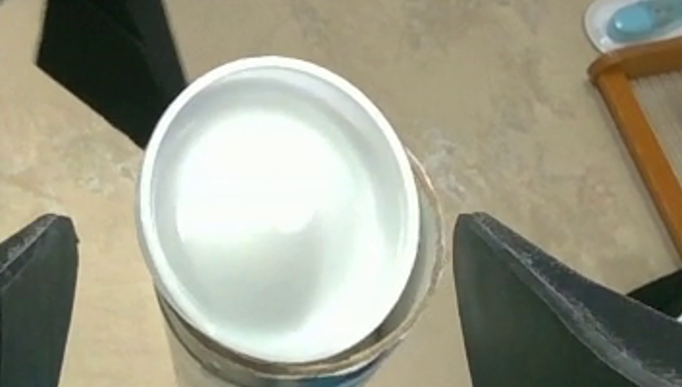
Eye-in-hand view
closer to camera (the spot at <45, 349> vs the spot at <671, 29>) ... The spot at <45, 349>.
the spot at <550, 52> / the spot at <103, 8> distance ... 53 cm.
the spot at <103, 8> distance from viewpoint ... 23 cm.
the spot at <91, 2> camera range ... 23 cm.
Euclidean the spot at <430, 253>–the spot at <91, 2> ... 12 cm.
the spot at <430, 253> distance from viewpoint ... 20 cm.
